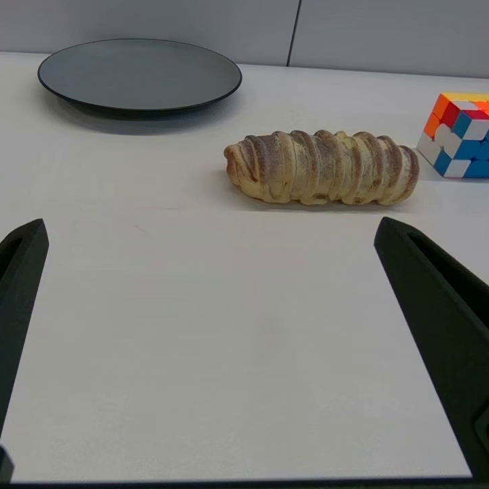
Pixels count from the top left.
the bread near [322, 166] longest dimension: 145 mm
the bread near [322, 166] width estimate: 57 mm
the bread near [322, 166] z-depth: 323 mm
